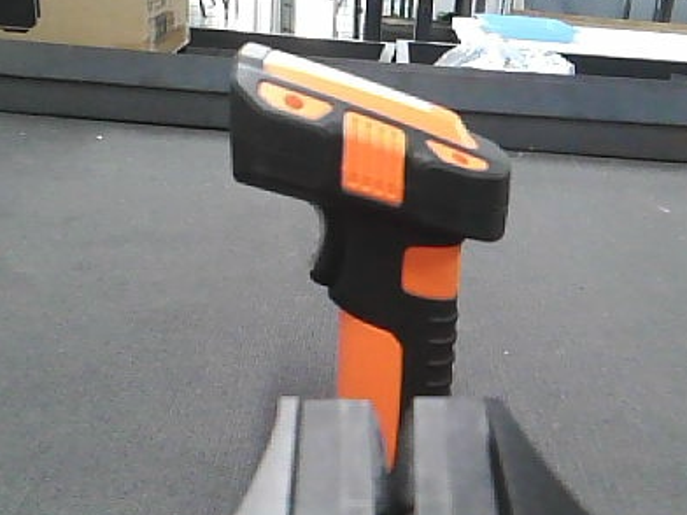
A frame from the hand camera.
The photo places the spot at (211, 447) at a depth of 0.406 m.
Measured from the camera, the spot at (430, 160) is 0.276 m away.
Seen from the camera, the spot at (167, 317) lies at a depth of 0.524 m.
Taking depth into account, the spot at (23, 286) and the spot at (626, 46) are 1.961 m apart.
